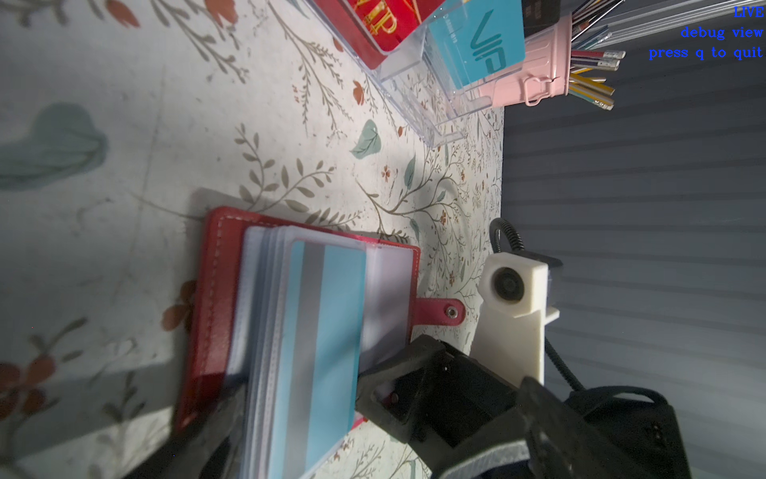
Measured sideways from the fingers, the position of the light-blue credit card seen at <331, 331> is 23 mm left.
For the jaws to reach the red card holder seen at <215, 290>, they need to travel 53 mm left, 35 mm up and 10 mm forward.
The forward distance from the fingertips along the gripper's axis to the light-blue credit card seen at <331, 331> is 32 mm.
